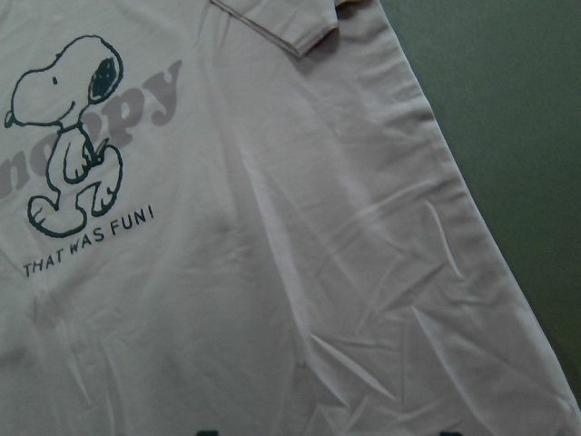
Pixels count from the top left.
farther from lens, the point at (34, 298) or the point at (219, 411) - The point at (34, 298)
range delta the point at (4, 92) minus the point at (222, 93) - 7.8 cm
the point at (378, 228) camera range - 23.0 cm
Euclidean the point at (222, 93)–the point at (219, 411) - 20.0 cm
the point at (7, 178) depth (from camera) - 33.6 cm
